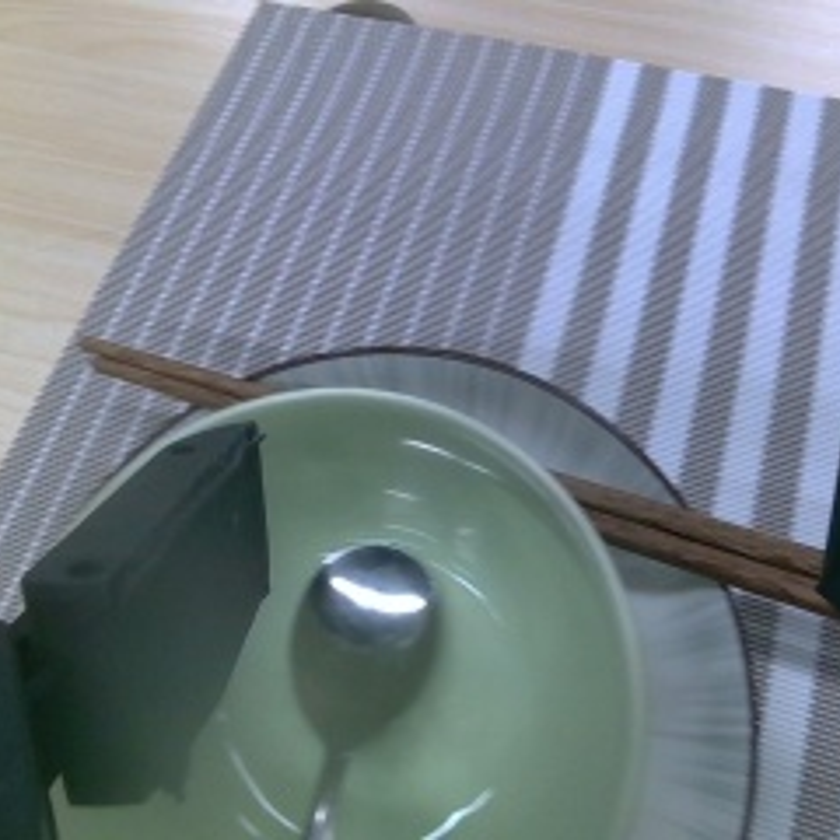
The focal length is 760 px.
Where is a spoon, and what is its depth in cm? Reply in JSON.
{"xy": [362, 621], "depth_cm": 18.7}
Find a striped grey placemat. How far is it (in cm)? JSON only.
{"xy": [722, 250], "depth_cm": 25.4}
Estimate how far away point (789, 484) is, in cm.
22.3
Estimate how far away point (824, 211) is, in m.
0.257
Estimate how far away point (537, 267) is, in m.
0.257
